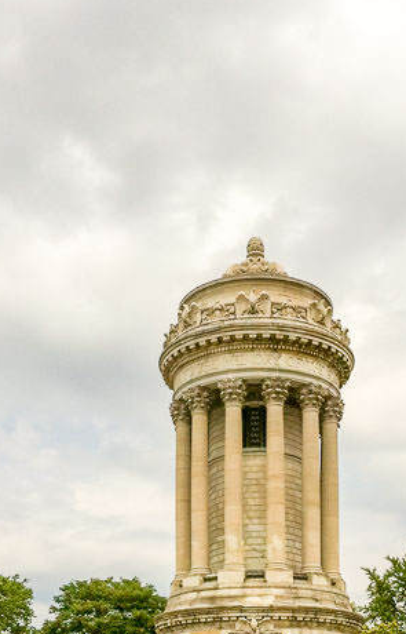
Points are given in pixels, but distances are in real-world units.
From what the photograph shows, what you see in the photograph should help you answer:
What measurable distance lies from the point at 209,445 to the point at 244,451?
7.78 feet

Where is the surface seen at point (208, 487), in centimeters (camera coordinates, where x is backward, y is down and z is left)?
(-5741, 886, -29)

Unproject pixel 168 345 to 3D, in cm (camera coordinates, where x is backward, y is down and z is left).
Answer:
(-5940, 152, 184)

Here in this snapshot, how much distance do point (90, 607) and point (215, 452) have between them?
2153cm

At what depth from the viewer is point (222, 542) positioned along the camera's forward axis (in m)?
55.9

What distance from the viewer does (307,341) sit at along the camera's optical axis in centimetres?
5648

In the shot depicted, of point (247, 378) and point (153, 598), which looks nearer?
point (247, 378)

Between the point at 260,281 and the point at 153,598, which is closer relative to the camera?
the point at 260,281

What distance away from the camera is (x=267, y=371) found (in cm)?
5609

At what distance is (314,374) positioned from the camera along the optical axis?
57.2 m

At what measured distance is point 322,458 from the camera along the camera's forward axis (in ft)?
190

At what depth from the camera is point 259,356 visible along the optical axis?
5629 cm

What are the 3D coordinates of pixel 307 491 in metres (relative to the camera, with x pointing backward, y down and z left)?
(-55.54, 8.79, -5.28)

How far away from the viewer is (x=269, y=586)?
52.7 meters

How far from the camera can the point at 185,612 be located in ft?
174

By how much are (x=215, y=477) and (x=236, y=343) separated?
23.5ft

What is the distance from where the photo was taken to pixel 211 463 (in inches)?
2288

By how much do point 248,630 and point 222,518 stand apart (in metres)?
7.45

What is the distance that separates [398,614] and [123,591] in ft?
64.1

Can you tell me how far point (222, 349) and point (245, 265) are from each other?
567 cm

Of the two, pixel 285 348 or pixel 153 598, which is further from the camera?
pixel 153 598
